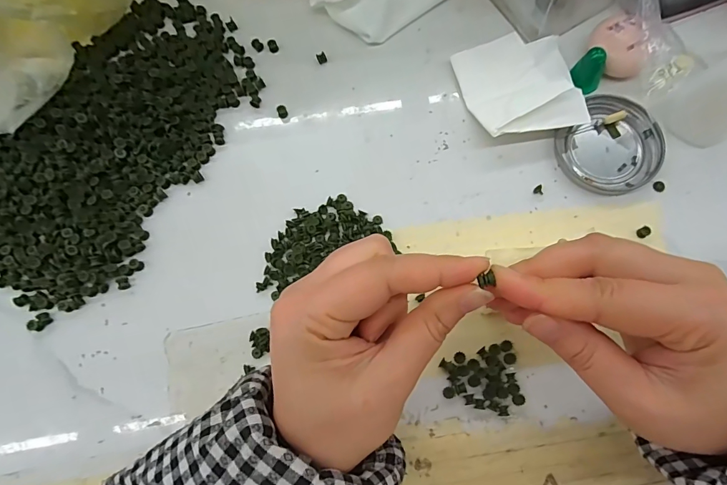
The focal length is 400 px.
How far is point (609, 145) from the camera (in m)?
0.294
